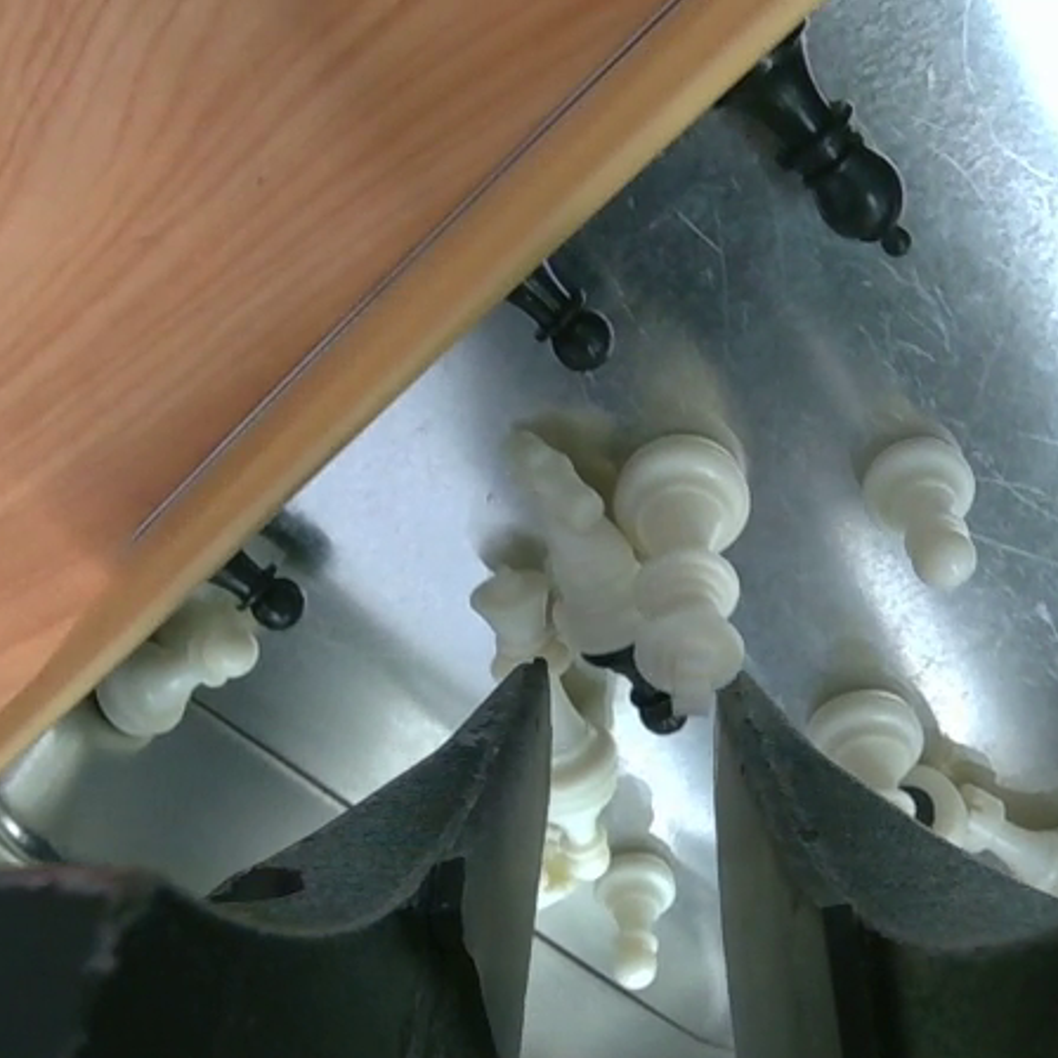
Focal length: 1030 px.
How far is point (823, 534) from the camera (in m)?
0.160
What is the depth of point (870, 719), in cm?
17.2
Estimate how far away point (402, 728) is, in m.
0.186
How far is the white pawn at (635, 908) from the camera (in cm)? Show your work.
Real size ≈ 2.4 cm
Endpoints: (635, 853), (635, 988)
Size in pixels = 988 − 853 = 135 px
Depth = focal length × real size / size in pixels = 1030 × 2.4 / 135 = 18.3 cm
